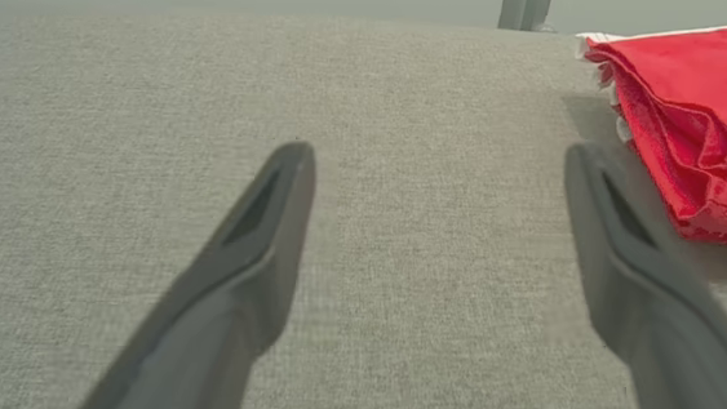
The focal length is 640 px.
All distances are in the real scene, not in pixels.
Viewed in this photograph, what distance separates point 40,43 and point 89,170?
15.2 centimetres

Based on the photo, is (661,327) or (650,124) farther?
(650,124)

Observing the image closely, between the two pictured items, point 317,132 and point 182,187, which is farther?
point 317,132

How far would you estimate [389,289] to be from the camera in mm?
253

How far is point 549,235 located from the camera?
27.9 cm

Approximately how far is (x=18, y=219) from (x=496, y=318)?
7.75 inches

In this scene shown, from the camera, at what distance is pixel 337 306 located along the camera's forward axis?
0.246 metres

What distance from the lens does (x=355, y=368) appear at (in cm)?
22.8

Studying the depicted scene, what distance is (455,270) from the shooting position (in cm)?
26.2

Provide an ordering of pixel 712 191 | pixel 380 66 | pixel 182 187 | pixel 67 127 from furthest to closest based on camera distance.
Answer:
1. pixel 380 66
2. pixel 67 127
3. pixel 182 187
4. pixel 712 191

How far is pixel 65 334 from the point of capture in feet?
0.763

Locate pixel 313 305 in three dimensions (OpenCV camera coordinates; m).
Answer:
(-0.018, 0.037, 0.246)

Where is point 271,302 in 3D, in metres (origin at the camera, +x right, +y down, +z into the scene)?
(-0.012, 0.013, 0.087)

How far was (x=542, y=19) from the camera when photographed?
2.632ft

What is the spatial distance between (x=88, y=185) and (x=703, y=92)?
28.5cm

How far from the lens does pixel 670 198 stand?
0.822ft

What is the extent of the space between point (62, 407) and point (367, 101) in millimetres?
211

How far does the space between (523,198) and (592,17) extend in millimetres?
600

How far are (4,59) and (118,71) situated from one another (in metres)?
0.070

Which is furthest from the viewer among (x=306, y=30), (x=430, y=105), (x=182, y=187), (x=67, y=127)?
(x=306, y=30)

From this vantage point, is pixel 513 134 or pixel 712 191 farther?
pixel 513 134

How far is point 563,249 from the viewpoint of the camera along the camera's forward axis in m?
0.273

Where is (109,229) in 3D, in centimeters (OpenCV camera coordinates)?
(-10.3, 0.9, 26.9)
